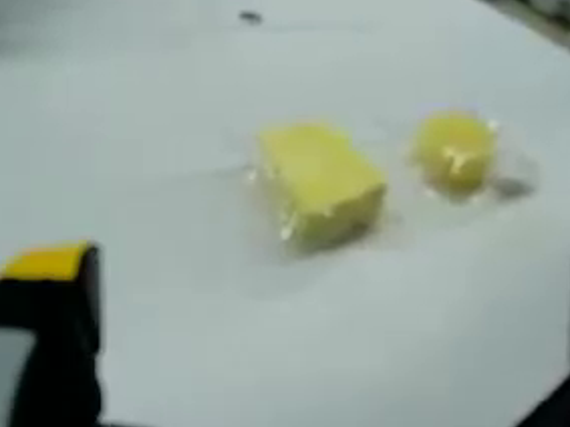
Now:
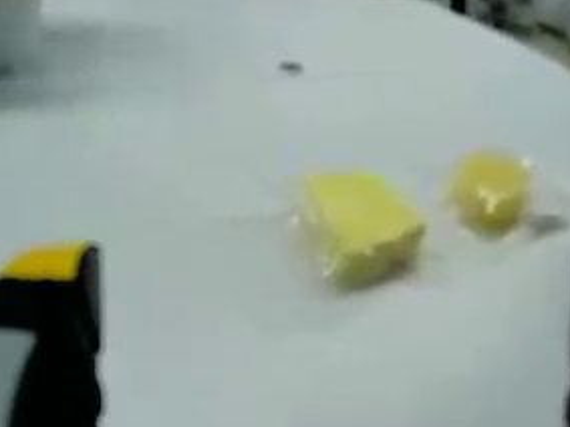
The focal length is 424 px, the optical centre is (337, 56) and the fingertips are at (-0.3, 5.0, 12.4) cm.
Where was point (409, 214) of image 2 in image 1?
[371, 174]
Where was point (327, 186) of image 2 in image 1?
[287, 145]
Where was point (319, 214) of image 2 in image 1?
[276, 171]
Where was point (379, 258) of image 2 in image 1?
[339, 219]
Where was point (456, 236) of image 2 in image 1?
[419, 197]
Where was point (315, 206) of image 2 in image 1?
[272, 163]
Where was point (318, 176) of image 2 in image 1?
[278, 134]
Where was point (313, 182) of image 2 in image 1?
[272, 140]
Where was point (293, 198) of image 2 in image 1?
[250, 153]
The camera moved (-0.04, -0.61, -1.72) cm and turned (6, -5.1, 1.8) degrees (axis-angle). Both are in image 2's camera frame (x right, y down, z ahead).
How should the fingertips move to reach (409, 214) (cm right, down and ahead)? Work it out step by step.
Match in image 1: (371, 174)
Lens distortion: small
Corrected for the turn = (371, 174) rotated by (-6, 5.1, -1.8) degrees = (416, 223)
Shift in y = 223 - 214 = 9 px, too small to triangulate
Depth by eye ≈ 30.9 cm
Right of the camera ≈ 5.6 cm
Down from the camera ≈ 12.2 cm
Offset = (right, down, depth) - fingertips = (5.6, 12.2, 30.9) - (-0.3, 5.0, 12.4) = (5.9, 7.2, 18.5) cm
Would closing now pinch that exact spot? no
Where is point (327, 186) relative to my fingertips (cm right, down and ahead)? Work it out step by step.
Match in image 1: (287, 145)
Lens distortion: small
Corrected for the turn = (287, 145) rotated by (-6, 5.1, -1.8) degrees = (328, 193)
Shift in y = 193 - 186 = 7 px, too small to triangulate
Depth by eye ≈ 32.8 cm
Right of the camera ≈ -0.8 cm
Down from the camera ≈ 10.4 cm
Offset = (right, down, depth) - fingertips = (-0.8, 10.4, 32.8) - (-0.3, 5.0, 12.4) = (-0.5, 5.4, 20.4) cm
Would closing now pinch that exact spot? no
